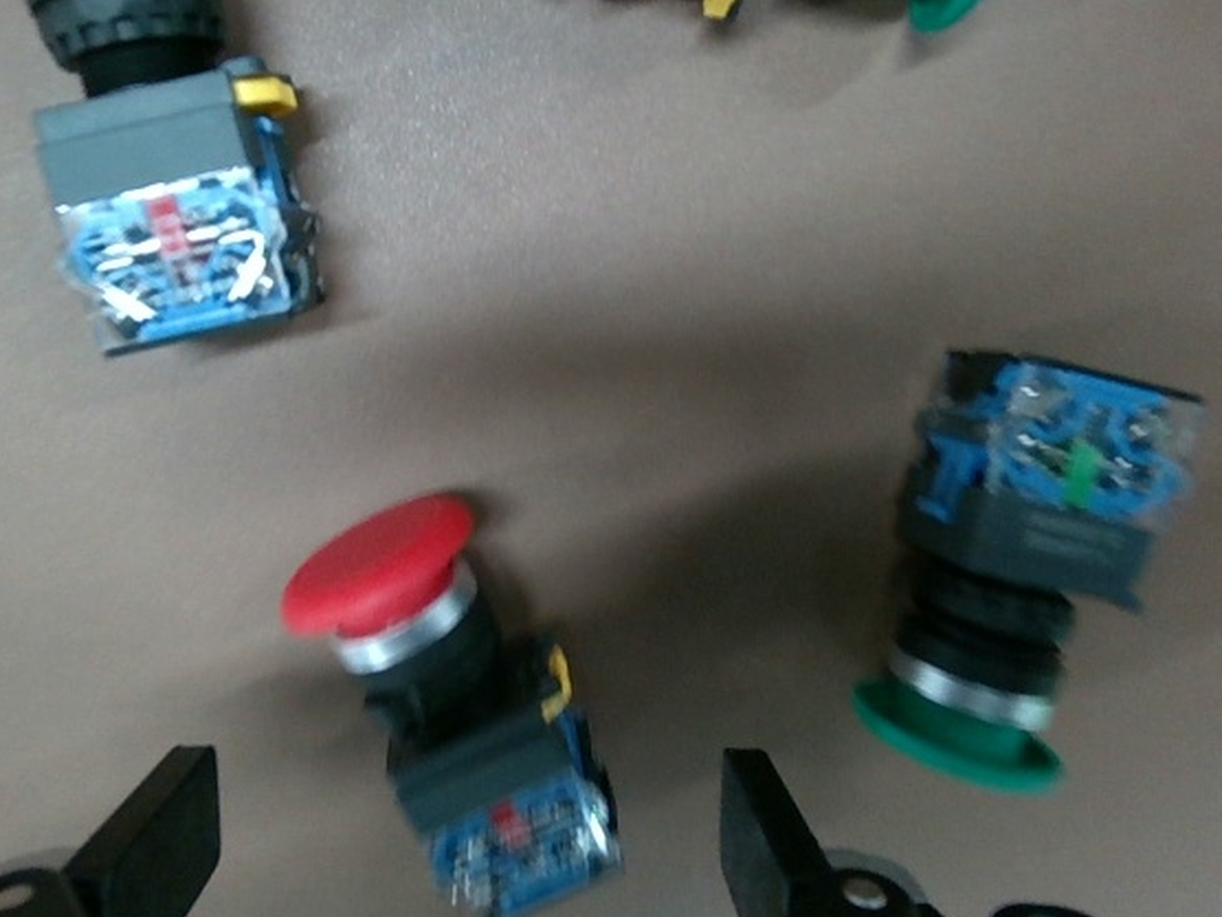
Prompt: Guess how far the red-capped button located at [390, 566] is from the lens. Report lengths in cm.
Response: Somewhere near 15.3cm.

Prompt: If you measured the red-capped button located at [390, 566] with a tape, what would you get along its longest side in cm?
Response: I make the red-capped button located at [390, 566] about 3.9cm.

